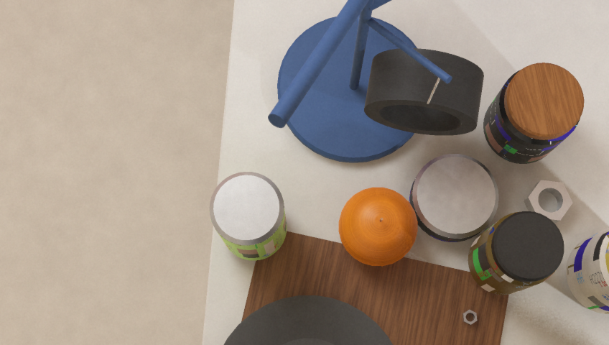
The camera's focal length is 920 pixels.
depth of the surface at 369,17 = 75.5 cm
depth of the can at 249,215 = 80.7 cm
depth of the nut at 556,192 = 92.4 cm
depth of the surface at 69,340 = 154.6 cm
depth of the surface at 518,109 = 84.6 cm
